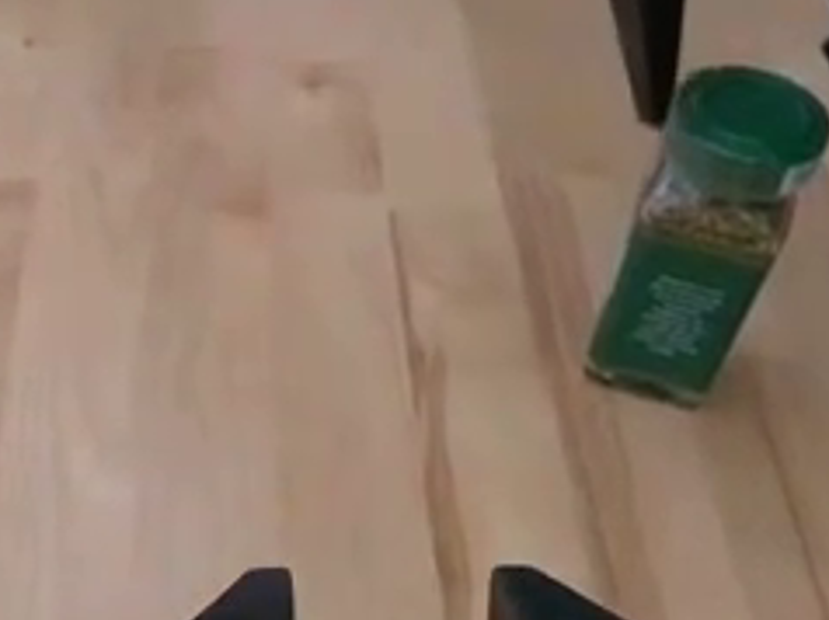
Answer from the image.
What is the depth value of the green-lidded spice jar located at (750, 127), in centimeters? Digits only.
32

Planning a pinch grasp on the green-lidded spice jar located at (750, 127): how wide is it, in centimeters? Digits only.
4

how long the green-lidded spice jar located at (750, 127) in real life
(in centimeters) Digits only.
11

